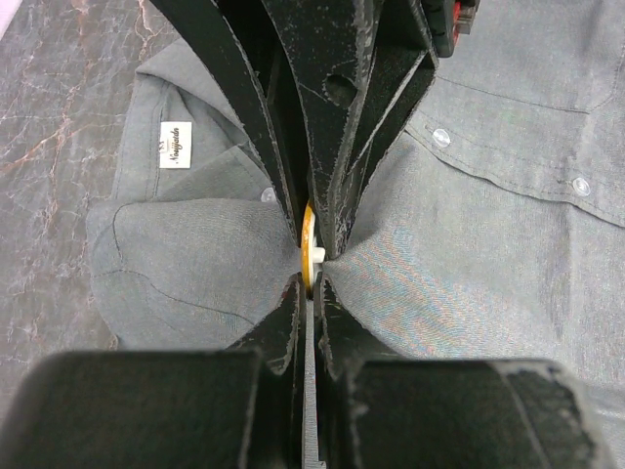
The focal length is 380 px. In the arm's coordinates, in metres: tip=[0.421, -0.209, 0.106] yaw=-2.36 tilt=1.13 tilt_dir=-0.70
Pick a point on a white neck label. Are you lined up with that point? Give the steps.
White neck label: pixel (174, 146)
Where the gripper would land, going straight down: (314, 283)
Error right in the image ≈ -0.116 m
Error up in the image ≈ 0.110 m
Image right, in the arm's axes = (cos(yaw), sin(yaw)) = (cos(-2.36), sin(-2.36)) = (-0.710, -0.704)
Image up, in the arm's axes = (-sin(yaw), cos(yaw)) = (0.704, -0.710)
Move = error right * image right + error up * image up = -0.116 * (-0.710, -0.704) + 0.110 * (0.704, -0.710) = (0.160, 0.004) m
Goal = tip + move = (0.421, -0.209) + (0.160, 0.004) = (0.581, -0.205) m
Distance to move = sqrt(0.160^2 + 0.004^2) = 0.160 m
Lined up (within 0.02 m)? 0.160 >= 0.02, so no
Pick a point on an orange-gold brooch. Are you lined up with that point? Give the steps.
Orange-gold brooch: pixel (310, 239)
Where the gripper would land, going straight down: (314, 283)
Error right in the image ≈ 0.001 m
Error up in the image ≈ 0.014 m
Image right, in the arm's axes = (cos(yaw), sin(yaw)) = (cos(-2.36), sin(-2.36)) = (-0.710, -0.704)
Image up, in the arm's axes = (-sin(yaw), cos(yaw)) = (0.704, -0.710)
Move = error right * image right + error up * image up = 0.001 * (-0.710, -0.704) + 0.014 * (0.704, -0.710) = (0.009, -0.011) m
Goal = tip + move = (0.421, -0.209) + (0.009, -0.011) = (0.430, -0.220) m
Distance to move = sqrt(0.009^2 + (-0.011)^2) = 0.014 m
Lined up (within 0.02 m)? 0.014 < 0.02, so yes
